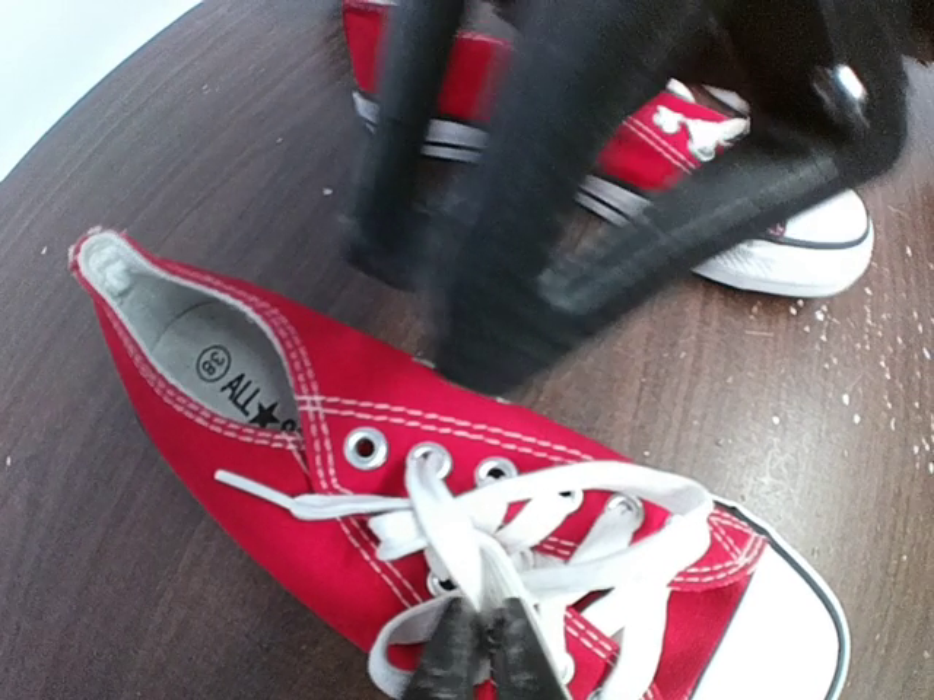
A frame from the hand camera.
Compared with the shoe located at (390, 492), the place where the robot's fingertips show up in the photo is lower.
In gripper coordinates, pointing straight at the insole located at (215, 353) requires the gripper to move up.
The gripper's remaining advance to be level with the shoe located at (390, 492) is 0.9 in.
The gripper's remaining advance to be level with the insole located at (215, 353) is 3.0 in.
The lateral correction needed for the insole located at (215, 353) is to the left.
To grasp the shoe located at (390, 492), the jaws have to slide left.
